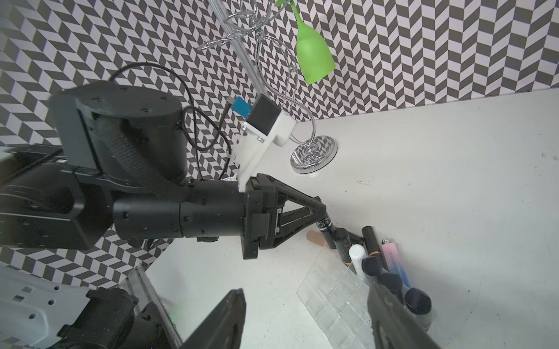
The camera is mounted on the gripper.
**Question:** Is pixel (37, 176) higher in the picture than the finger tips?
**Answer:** yes

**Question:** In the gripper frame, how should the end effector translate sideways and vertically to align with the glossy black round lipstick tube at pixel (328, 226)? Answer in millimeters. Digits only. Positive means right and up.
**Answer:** [45, -86]

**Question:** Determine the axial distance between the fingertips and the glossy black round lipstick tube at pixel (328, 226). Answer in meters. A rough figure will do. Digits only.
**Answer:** 0.16

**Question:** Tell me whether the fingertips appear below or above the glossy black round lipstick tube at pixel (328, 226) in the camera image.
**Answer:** below

